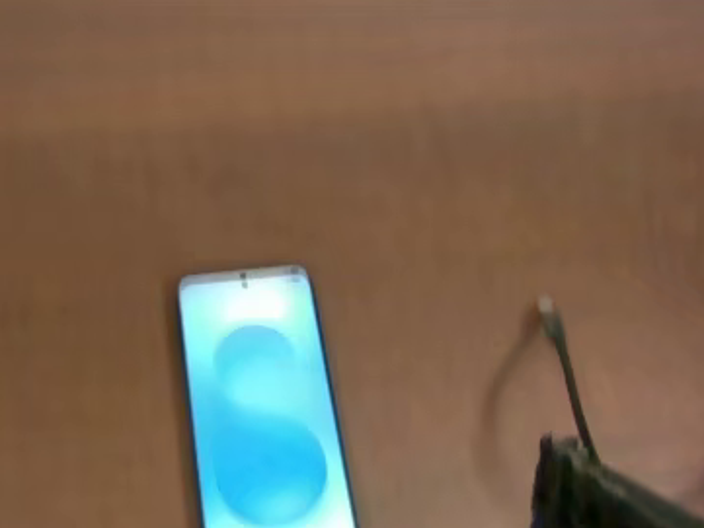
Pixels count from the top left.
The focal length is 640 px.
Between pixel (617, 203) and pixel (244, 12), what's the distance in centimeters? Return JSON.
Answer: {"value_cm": 27.7}
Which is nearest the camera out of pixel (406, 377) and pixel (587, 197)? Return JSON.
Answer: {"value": "pixel (406, 377)"}
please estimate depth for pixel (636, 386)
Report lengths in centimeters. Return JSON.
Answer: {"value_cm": 39.5}
